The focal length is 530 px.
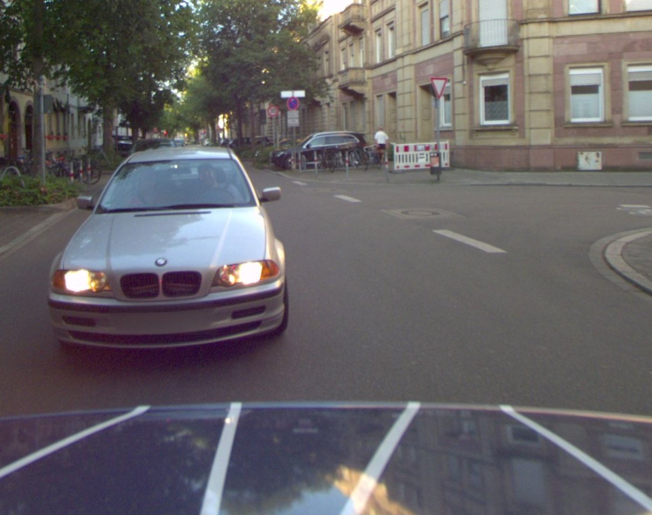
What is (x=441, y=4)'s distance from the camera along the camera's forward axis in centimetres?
2099

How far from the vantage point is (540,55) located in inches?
712

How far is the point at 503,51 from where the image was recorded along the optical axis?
17785 millimetres

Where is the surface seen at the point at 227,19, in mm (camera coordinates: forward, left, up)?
(32131, 6470, 15592)

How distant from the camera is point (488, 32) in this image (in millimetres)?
18705

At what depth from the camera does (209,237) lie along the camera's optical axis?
4.12 meters

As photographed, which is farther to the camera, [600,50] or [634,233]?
[600,50]

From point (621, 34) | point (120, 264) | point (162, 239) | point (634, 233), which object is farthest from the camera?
point (621, 34)

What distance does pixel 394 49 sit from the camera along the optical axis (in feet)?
86.8

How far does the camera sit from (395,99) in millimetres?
27113

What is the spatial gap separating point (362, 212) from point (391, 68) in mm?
17390

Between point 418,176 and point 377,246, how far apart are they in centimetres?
1179

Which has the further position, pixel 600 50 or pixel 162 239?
pixel 600 50

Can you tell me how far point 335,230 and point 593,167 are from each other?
519 inches

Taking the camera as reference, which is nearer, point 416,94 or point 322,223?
point 322,223

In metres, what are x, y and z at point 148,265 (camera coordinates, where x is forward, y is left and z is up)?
(3.63, 1.26, -0.06)

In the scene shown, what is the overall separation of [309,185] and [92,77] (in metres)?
11.6

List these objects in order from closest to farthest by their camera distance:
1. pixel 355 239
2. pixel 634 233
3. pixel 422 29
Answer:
pixel 355 239, pixel 634 233, pixel 422 29

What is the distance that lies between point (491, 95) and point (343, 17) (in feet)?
36.7

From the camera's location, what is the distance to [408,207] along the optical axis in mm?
11928

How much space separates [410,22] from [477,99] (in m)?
6.35

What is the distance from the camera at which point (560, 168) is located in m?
18.9

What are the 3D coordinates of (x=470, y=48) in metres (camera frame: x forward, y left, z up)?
(19.14, -5.20, 7.61)
